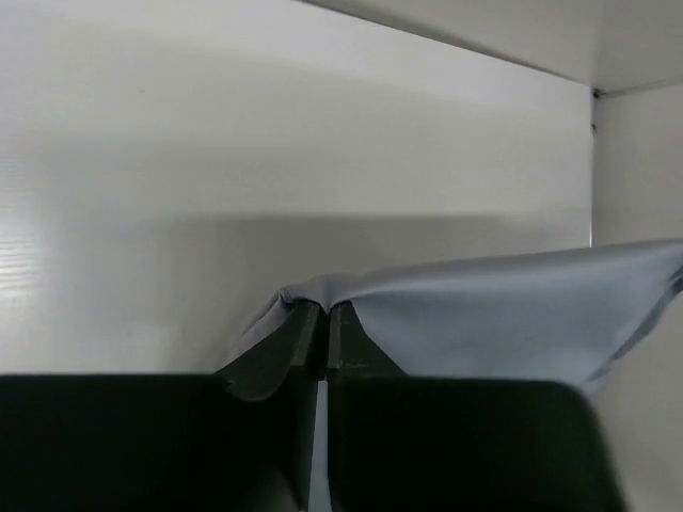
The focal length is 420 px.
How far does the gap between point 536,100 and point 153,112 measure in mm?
597

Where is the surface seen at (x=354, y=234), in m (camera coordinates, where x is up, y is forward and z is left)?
(0.030, 0.487, -0.015)

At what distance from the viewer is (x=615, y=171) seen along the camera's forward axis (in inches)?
31.25

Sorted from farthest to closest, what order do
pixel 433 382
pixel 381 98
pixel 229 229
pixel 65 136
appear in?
pixel 381 98, pixel 229 229, pixel 65 136, pixel 433 382

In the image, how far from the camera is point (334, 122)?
46.7cm

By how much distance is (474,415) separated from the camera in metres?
0.03

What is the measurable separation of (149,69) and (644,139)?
0.82 metres

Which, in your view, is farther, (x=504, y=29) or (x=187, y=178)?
(x=504, y=29)

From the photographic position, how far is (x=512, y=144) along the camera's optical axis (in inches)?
25.64

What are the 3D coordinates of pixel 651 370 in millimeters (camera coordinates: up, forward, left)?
(-206, 772, -577)

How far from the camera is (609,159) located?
0.80 meters

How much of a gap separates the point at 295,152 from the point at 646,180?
68.1 centimetres

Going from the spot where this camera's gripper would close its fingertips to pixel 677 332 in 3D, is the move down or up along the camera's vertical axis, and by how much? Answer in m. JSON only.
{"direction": "down", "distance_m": 0.112}

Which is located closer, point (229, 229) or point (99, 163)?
point (99, 163)

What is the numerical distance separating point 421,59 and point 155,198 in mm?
377

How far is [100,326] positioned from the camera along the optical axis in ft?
1.14

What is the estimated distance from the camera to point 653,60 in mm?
652

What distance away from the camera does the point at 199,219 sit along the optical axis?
388mm

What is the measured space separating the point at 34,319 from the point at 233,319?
15.9 centimetres

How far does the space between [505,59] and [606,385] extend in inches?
25.95

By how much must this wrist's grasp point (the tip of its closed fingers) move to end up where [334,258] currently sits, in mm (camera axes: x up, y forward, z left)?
(18, 323, 2)

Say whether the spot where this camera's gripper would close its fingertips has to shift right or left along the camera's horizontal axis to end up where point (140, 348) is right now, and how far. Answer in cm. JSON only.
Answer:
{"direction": "left", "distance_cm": 17.0}

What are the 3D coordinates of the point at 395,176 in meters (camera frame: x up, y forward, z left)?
(0.103, 0.519, -0.067)

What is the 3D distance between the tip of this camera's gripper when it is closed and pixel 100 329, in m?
0.28

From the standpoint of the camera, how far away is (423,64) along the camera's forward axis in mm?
541

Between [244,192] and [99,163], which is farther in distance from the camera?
[244,192]

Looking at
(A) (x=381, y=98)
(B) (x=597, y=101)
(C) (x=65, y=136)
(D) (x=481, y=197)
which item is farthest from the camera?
(B) (x=597, y=101)
